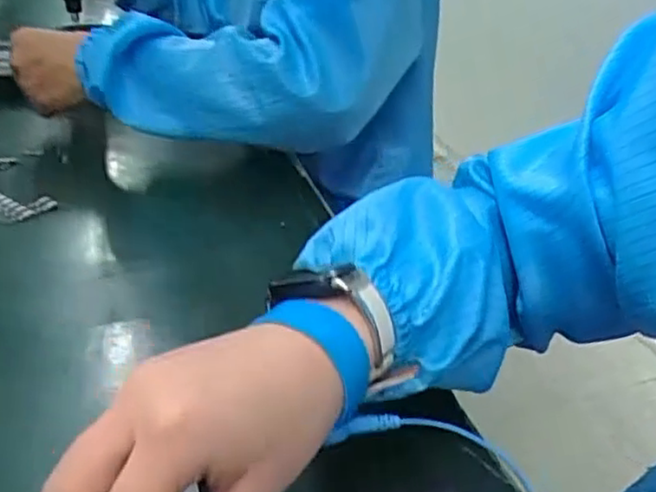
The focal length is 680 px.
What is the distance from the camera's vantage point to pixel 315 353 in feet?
0.857

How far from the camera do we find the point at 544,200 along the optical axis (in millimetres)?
320

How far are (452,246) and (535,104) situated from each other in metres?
0.675

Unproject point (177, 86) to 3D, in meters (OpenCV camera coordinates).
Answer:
(-0.126, -0.134, 0.575)

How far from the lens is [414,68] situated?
643mm

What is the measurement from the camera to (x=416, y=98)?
0.688 metres

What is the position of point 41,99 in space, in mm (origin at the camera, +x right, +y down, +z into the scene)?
(-275, -141, 661)

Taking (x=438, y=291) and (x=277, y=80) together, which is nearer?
(x=438, y=291)

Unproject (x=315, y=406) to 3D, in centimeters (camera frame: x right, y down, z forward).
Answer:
(-0.5, 6.0, 25.5)

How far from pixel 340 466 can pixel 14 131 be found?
2.350 feet

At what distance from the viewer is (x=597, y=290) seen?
0.320 metres

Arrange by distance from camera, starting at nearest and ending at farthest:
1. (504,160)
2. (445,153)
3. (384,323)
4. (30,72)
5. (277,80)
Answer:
(384,323) < (504,160) < (277,80) < (30,72) < (445,153)

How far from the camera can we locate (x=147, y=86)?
1.893 feet

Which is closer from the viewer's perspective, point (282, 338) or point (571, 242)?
point (282, 338)

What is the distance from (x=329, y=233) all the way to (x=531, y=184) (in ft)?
0.330

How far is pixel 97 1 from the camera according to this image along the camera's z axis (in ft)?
3.156

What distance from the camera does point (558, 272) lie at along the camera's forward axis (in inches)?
12.90

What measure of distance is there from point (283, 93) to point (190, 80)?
0.273ft

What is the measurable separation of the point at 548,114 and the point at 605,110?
616 mm

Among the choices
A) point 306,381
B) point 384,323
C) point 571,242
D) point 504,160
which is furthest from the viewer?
point 504,160

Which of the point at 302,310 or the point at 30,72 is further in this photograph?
the point at 30,72

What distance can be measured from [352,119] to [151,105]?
0.174 metres

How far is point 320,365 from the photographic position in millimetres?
260
